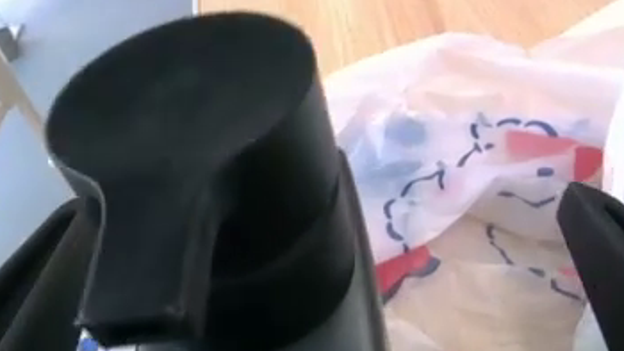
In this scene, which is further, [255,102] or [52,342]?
[52,342]

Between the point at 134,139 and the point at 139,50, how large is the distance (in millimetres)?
16

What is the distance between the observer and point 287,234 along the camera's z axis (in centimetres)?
6.6

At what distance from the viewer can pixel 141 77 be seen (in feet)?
0.23

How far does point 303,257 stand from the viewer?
0.226 feet

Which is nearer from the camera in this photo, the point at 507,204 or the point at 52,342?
the point at 52,342

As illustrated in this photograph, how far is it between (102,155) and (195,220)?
0.01m

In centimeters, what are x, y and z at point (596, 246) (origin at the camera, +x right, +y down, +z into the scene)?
(5.2, 1.3, 10.7)

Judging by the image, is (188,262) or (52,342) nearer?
(188,262)

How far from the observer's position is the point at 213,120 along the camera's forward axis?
0.06m

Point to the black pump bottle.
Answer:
(236, 321)

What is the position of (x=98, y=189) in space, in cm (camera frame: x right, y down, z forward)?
(-2.2, 0.1, 5.8)

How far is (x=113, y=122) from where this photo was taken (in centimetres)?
6.4

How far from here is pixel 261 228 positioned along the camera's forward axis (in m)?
0.06

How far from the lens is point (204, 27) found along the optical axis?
0.07m

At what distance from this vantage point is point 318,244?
0.228ft
